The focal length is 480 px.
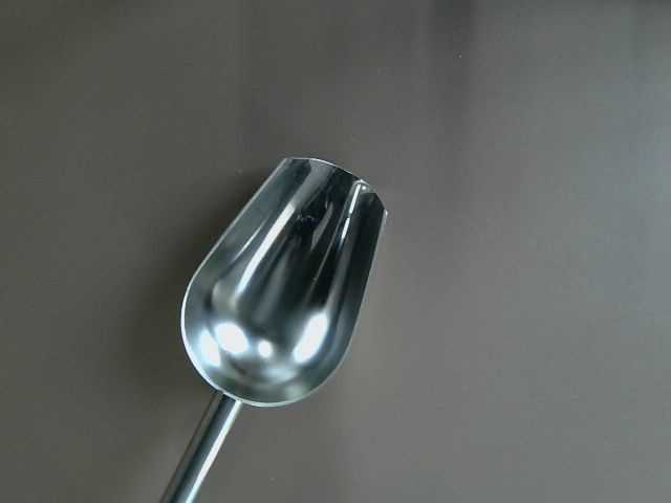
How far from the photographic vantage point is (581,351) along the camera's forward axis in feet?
1.00

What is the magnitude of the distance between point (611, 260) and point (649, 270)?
0.078 ft

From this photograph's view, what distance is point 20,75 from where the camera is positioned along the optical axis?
31.6 cm

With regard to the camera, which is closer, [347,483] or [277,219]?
[277,219]

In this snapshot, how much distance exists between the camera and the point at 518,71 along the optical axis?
11.63 inches

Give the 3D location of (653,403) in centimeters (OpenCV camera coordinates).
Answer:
(19.9, 9.7, 30.3)

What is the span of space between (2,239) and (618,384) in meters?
0.41

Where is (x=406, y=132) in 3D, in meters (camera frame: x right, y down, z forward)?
(0.043, -0.073, 0.302)

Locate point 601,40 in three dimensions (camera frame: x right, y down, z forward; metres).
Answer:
(0.159, -0.126, 0.291)

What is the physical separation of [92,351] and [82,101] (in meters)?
0.17

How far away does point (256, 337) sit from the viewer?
282mm

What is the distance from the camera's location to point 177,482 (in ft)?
0.86

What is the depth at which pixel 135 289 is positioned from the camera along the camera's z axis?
12.60 inches

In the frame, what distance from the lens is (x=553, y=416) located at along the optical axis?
0.31 m

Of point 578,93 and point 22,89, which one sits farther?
point 22,89

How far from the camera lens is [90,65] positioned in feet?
1.03

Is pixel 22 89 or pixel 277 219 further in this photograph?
pixel 22 89

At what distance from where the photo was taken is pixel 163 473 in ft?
1.07

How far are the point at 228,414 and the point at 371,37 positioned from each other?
24.0cm

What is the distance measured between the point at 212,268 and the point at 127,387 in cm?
11.6

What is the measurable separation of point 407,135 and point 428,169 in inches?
0.97
